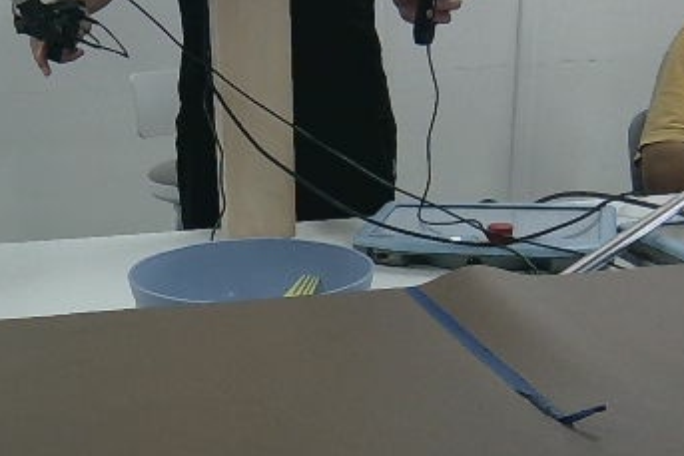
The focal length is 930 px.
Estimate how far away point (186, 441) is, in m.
0.437
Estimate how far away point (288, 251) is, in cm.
82.2
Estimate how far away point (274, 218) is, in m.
1.218
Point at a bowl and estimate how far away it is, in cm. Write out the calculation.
Position in the image: (242, 269)
Edges: (128, 277), (369, 260)
Apparent size = sqrt((369 - 128)**2 + (277 - 260)**2) = 242 px
Physical size ~ 19.7 cm
Distance from the camera = focal length * physical size / apparent size = 930 * 19.7 / 242 = 75.7 cm
